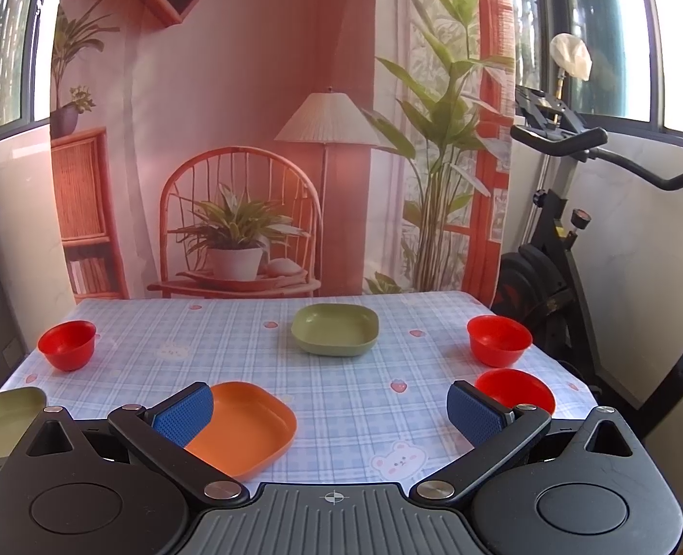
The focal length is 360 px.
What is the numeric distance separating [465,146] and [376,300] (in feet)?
1.51

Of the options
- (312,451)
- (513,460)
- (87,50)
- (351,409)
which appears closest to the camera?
(513,460)

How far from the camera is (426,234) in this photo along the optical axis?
3.078 feet

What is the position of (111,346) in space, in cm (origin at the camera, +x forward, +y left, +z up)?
(56.2, 42.3, -12.1)

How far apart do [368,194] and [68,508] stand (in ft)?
2.90

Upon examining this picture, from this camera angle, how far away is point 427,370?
55.2 cm

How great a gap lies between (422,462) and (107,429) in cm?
39.1

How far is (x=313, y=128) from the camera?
2.608ft

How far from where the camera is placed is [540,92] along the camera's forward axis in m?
0.88

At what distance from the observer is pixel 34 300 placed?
115.6 centimetres

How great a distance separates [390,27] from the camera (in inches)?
28.10

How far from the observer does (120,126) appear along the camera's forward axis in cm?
71.8

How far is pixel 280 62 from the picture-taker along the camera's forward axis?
721mm

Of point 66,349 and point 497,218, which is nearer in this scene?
point 66,349

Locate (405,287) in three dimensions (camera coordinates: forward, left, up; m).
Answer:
(0.997, -0.177, -0.027)

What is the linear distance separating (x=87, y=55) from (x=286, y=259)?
79.1 cm

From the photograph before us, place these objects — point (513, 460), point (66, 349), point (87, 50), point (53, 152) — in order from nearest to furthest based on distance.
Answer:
point (513, 460)
point (66, 349)
point (87, 50)
point (53, 152)

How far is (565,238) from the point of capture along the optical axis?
838 mm

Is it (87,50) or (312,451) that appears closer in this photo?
(312,451)

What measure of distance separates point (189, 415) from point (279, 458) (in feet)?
1.06

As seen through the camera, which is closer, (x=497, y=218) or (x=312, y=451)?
(x=312, y=451)

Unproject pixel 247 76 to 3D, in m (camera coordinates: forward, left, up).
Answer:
(0.724, 0.212, 0.465)

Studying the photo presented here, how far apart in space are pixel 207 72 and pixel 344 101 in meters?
0.33
